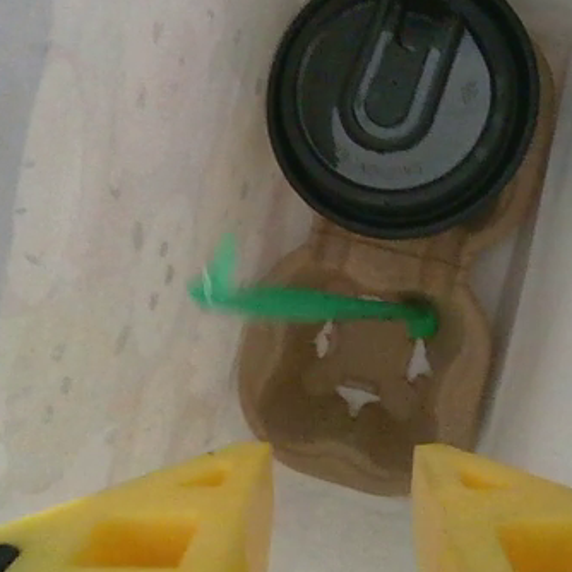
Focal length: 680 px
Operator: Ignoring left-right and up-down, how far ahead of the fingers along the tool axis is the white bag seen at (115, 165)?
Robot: about 7.9 centimeters
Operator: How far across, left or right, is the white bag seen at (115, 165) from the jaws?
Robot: 5.4 centimeters to the left
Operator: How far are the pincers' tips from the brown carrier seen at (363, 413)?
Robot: about 22.8 centimeters
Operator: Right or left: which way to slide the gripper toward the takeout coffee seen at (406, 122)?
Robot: right
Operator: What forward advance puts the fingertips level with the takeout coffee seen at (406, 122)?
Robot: about 13.2 centimeters
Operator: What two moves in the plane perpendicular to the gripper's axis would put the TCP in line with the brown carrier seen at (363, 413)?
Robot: 1.1 centimeters to the right / 14.5 centimeters down
